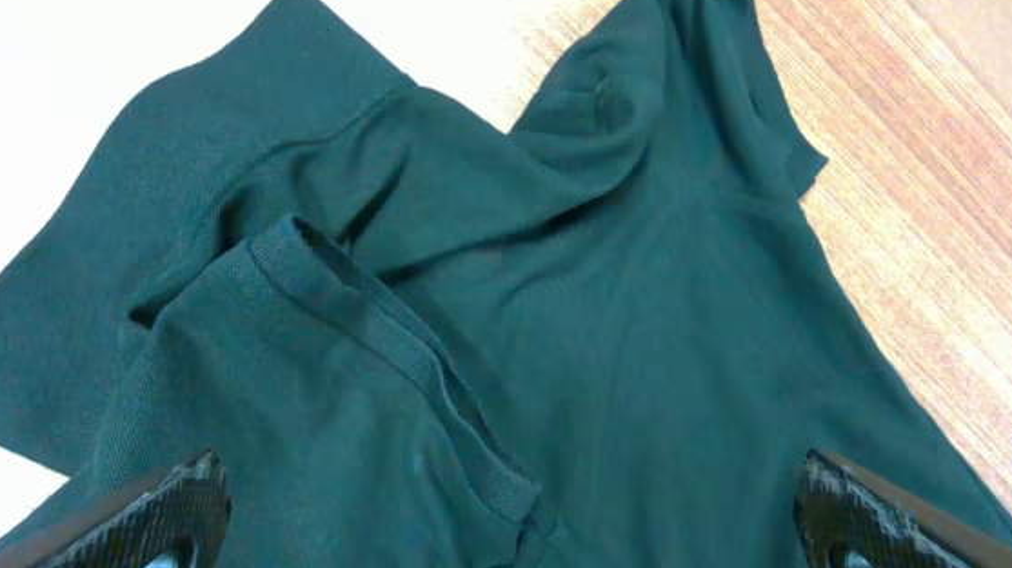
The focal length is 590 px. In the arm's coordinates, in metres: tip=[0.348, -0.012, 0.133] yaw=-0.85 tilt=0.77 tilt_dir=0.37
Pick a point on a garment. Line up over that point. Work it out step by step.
Garment: pixel (506, 343)
Spot straight below the gripper: (402, 449)
Offset right in the image ≈ 0.042 m
Offset up in the image ≈ 0.042 m
Image right, in the arm's axes = (cos(yaw), sin(yaw)) = (cos(-0.85), sin(-0.85)) = (0.660, -0.751)
Image up, in the arm's axes = (-sin(yaw), cos(yaw)) = (0.751, 0.660)
Move = offset right × image right + offset up × image up = 0.042 × (0.660, -0.751) + 0.042 × (0.751, 0.660) = (0.059, -0.004) m
New position = tip + move = (0.348, -0.012) + (0.059, -0.004) = (0.407, -0.016) m
Distance to move = √(0.059² + (-0.004)²) = 0.059 m
Lined up to begin with (within 0.02 m)? 0.059 ≥ 0.02, so no
